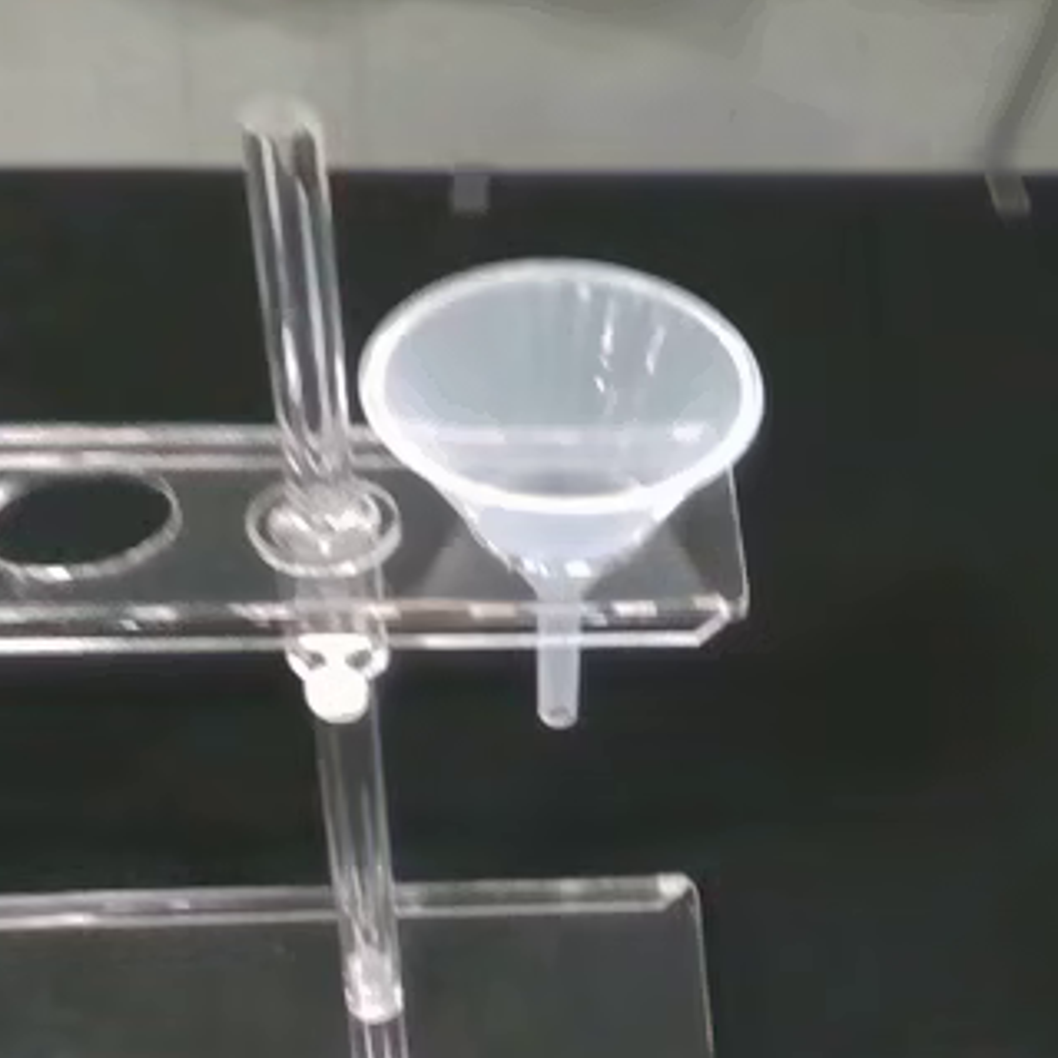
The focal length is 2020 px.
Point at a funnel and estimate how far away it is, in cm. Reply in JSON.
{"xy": [568, 393], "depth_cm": 48.7}
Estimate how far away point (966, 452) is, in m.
0.849
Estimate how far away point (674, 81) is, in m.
1.151
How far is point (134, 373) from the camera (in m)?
0.860
